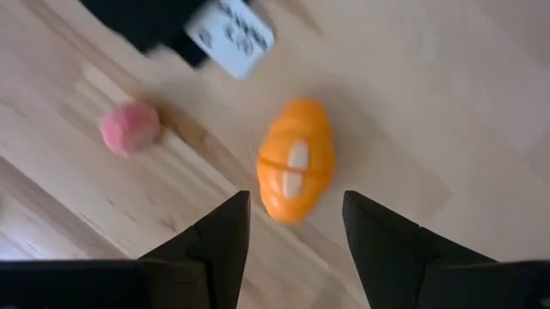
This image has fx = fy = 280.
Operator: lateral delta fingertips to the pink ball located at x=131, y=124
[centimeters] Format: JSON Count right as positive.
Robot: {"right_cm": -9.0}
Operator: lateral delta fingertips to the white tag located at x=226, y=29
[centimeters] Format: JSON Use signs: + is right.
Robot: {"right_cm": -4.0}
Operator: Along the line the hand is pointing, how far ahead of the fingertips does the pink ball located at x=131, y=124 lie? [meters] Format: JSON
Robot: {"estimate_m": 0.051}
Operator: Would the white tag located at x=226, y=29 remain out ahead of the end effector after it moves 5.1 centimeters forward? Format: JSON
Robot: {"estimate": true}
